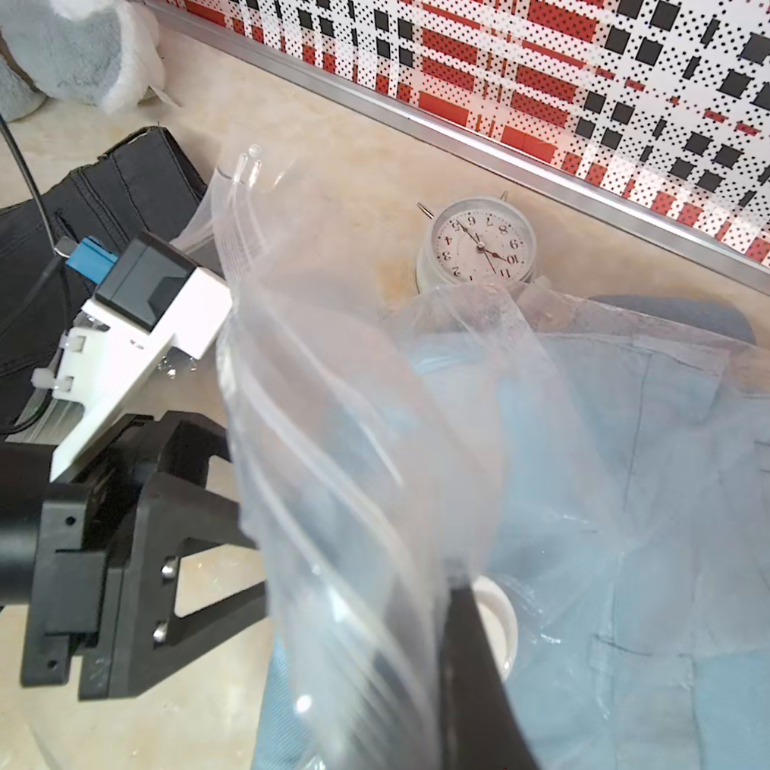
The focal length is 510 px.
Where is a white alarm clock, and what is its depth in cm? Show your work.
Position in the image: (479, 245)
Endpoints: (421, 246), (535, 236)
Span in the image = √((535 - 421)² + (246 - 236)²) = 114 px
Real span ≈ 10.7 cm
Distance = focal length × real span / span in the image = 510 × 10.7 / 114 = 47.9 cm
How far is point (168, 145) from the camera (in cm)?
50.6
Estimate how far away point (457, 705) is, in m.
0.07
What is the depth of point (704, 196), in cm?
54.1
